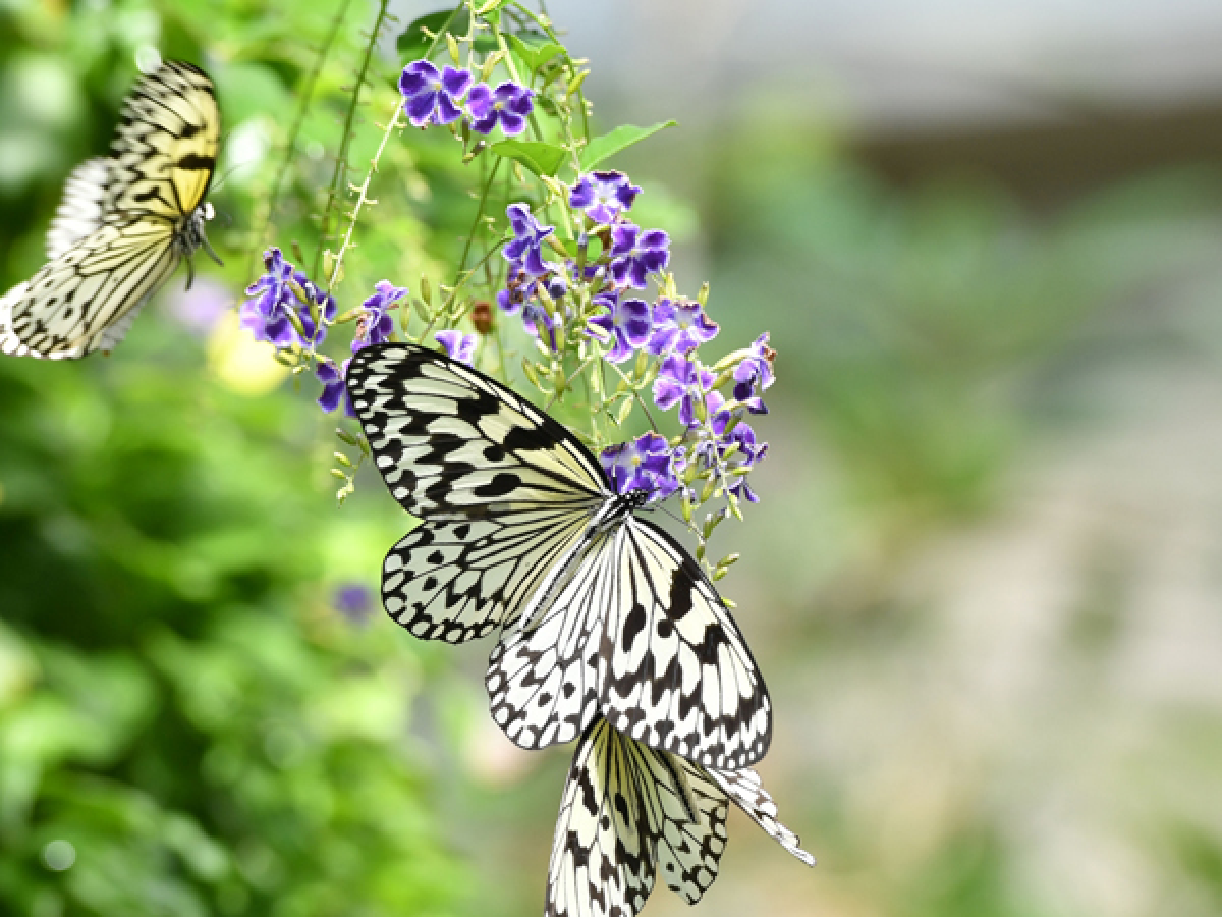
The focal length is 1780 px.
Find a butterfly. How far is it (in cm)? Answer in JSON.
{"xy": [550, 569], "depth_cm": 36.2}
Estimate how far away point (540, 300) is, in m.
0.339
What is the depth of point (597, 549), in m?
0.360
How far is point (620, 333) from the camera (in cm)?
34.2
